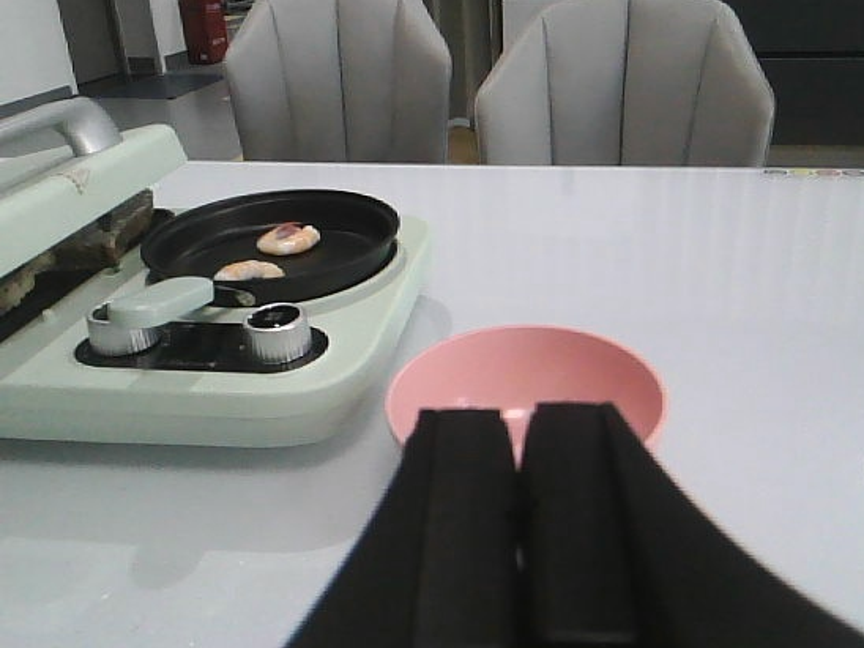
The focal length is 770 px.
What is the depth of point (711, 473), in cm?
39.9
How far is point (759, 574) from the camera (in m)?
0.073
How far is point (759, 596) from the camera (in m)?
0.070
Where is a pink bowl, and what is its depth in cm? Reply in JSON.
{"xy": [528, 383], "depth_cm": 42.3}
